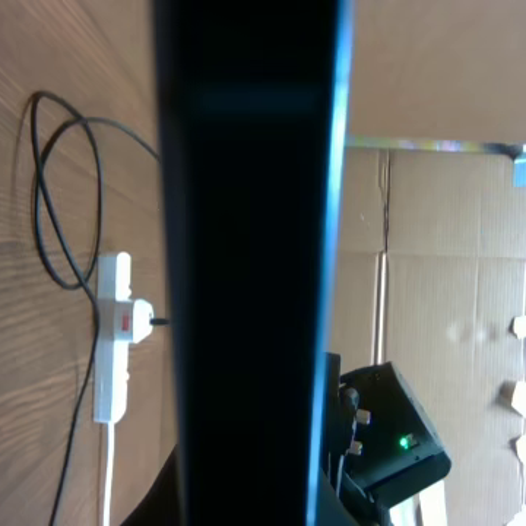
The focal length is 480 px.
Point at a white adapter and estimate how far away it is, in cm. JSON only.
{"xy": [124, 313], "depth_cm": 55.2}
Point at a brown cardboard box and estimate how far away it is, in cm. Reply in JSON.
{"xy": [485, 246], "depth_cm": 94.9}
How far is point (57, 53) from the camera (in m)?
0.438
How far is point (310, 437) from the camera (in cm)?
5.9
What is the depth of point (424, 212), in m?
0.955
